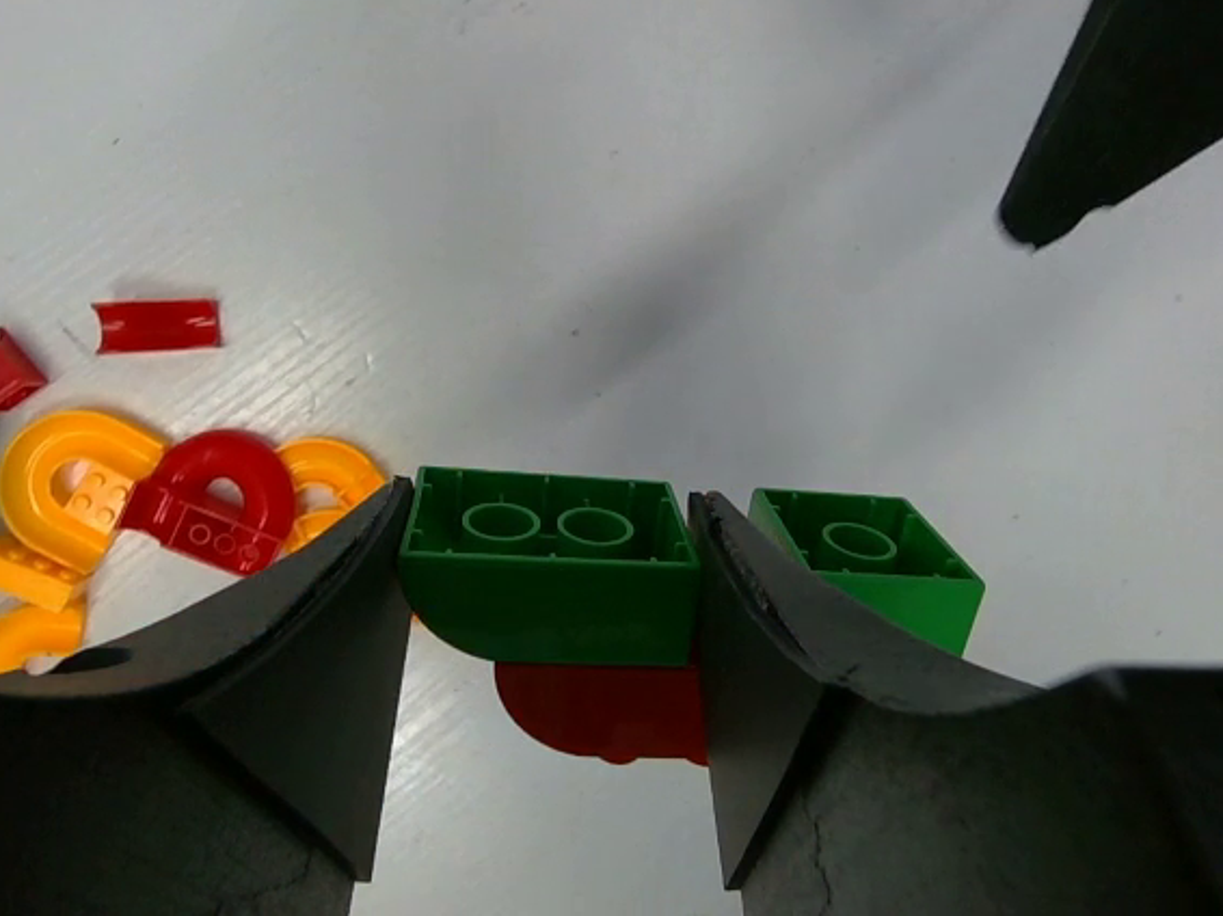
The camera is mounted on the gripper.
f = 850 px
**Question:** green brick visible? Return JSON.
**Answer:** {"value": true}

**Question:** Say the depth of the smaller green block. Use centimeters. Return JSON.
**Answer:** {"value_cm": 14.2}

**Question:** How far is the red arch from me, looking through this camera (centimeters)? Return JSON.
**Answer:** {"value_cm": 27.5}

